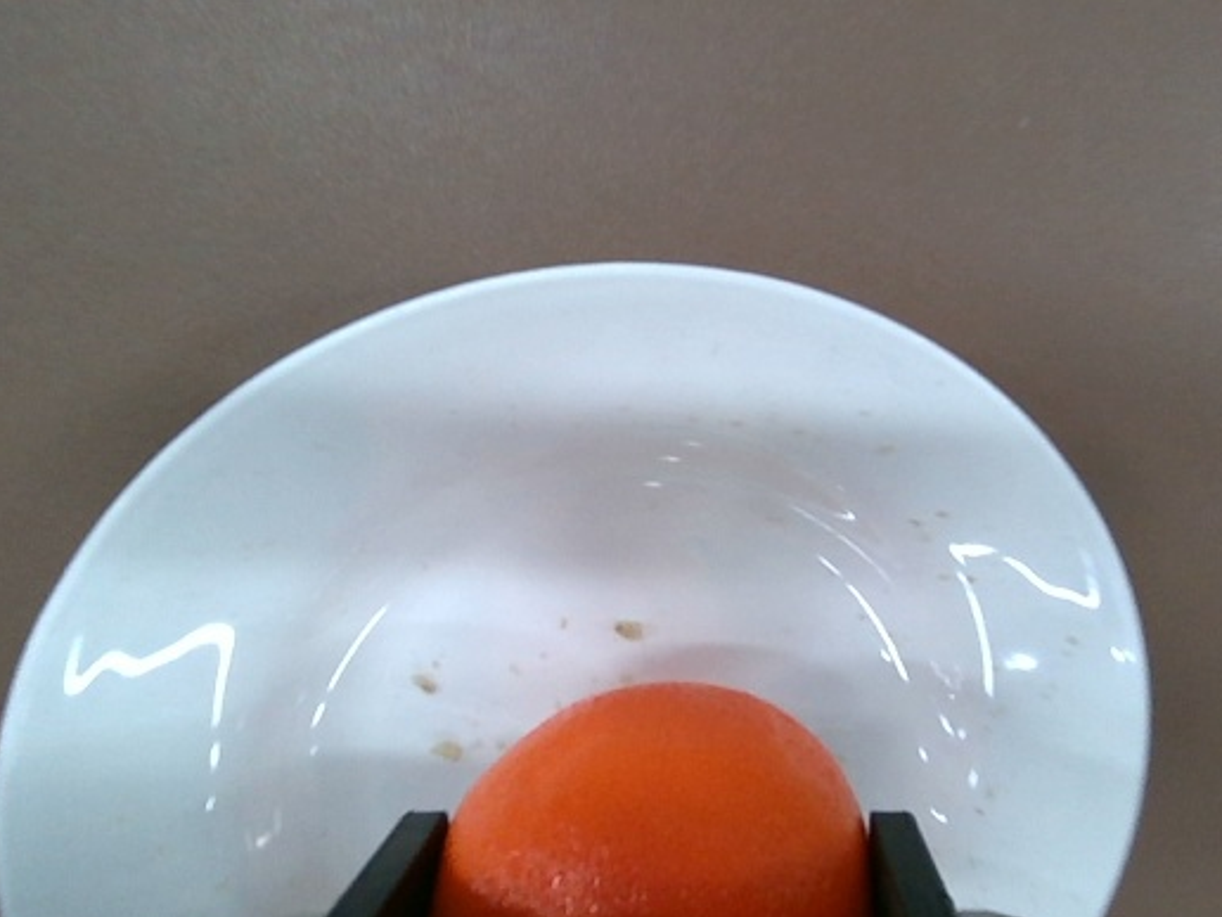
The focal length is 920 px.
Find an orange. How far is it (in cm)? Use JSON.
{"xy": [654, 873], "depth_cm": 12.6}
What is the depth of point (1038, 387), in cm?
21.5
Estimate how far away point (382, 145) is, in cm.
17.3
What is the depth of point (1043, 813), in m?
0.217
